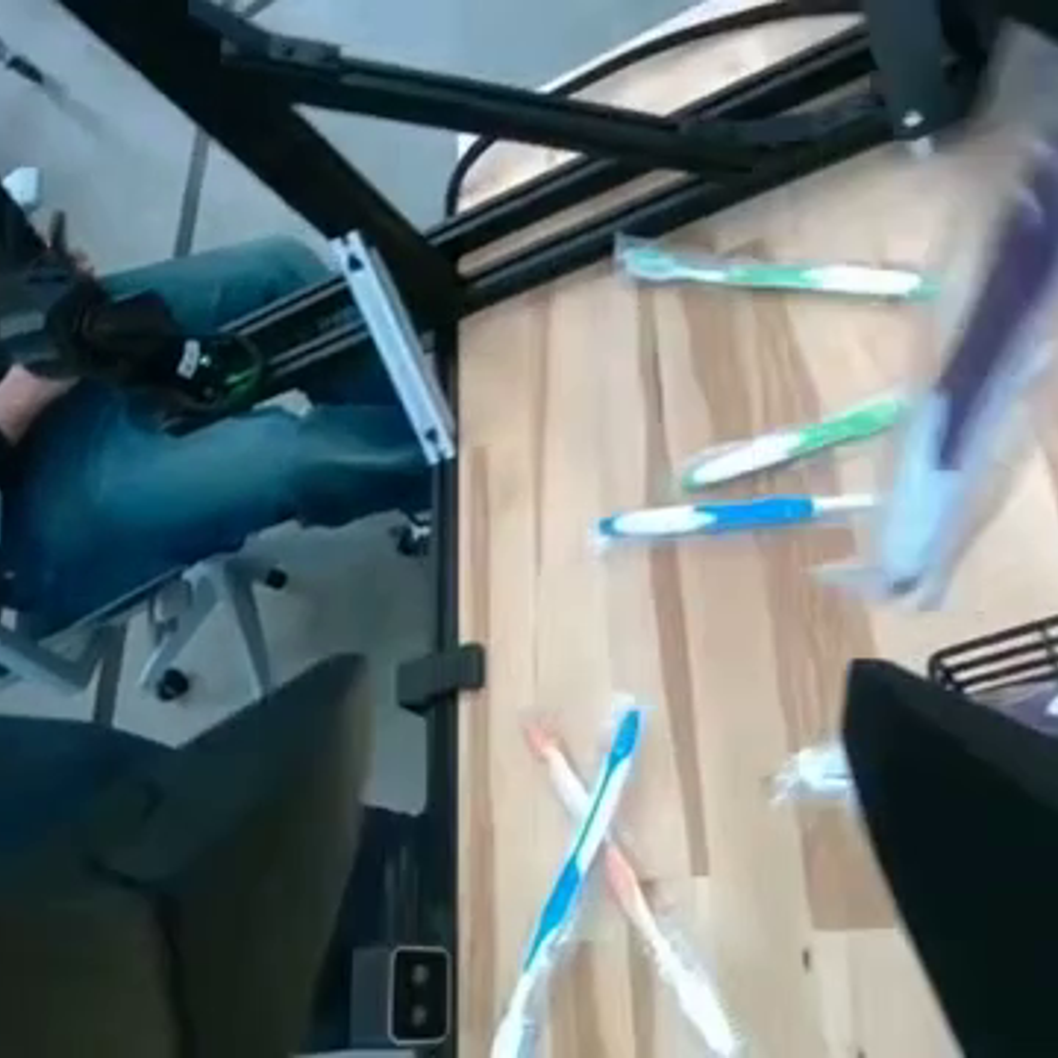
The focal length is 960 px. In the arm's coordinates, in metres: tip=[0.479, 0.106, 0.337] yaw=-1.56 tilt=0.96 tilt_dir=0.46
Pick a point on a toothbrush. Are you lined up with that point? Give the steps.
Toothbrush: pixel (730, 459)
Going straight down, the gripper lands at: (1010, 921)
Error right in the image ~ -0.088 m
Error up in the image ~ 0.229 m
Image right, in the arm's axes = (cos(yaw), sin(yaw)) = (cos(-1.56), sin(-1.56)) = (0.011, -1.000)
Image up, in the arm's axes = (-sin(yaw), cos(yaw)) = (1.000, 0.011)
Move = error right * image right + error up * image up = -0.088 * (0.011, -1.000) + 0.229 * (1.000, 0.011) = (0.228, 0.091) m
Target = tip + move = (0.479, 0.106) + (0.228, 0.091) = (0.707, 0.197) m
Distance to move = sqrt(0.228**2 + 0.091**2) = 0.245 m
Lined up (within 0.02 m)? 0.245 >= 0.02, so no
